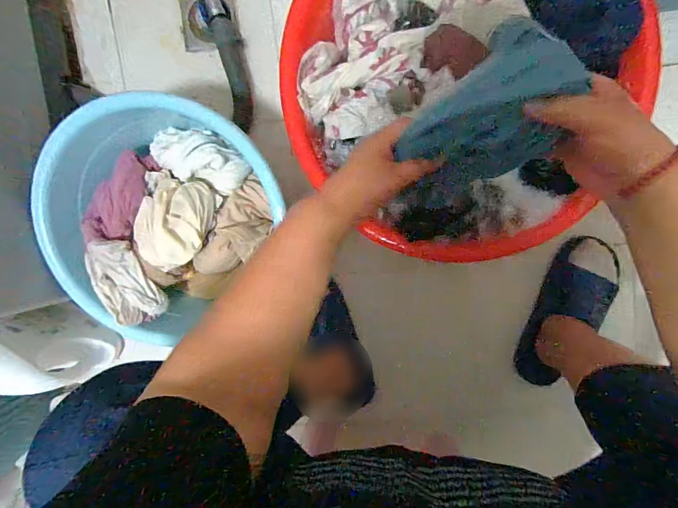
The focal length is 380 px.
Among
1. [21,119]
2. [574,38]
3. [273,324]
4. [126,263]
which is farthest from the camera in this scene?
[21,119]

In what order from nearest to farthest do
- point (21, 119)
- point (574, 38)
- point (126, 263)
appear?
point (574, 38), point (126, 263), point (21, 119)

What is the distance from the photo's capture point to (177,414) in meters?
0.283

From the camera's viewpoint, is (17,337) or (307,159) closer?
(307,159)

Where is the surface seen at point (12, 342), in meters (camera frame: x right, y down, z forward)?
(-0.553, 0.152, 0.713)

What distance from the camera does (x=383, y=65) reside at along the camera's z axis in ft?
1.747

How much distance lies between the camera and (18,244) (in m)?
0.743

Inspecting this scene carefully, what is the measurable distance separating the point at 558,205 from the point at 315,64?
0.406 metres

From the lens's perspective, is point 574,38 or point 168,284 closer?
point 574,38

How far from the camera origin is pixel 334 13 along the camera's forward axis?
55.9cm

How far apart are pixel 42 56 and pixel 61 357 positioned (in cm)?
54.8

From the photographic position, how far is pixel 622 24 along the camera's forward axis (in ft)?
1.501

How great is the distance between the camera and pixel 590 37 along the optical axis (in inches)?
18.67

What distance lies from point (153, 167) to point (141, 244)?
0.463ft

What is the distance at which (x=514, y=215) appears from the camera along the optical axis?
54.0cm

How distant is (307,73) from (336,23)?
8.5cm

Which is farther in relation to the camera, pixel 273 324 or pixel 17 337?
pixel 17 337

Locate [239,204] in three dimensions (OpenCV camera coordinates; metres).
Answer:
(-0.157, -0.080, 0.638)

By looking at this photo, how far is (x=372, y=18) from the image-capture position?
544 millimetres

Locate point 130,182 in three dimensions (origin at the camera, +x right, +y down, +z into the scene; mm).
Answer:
(-326, -114, 642)

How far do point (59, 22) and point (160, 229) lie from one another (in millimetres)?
467

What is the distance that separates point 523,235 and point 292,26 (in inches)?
17.70

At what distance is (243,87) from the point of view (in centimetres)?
72.3
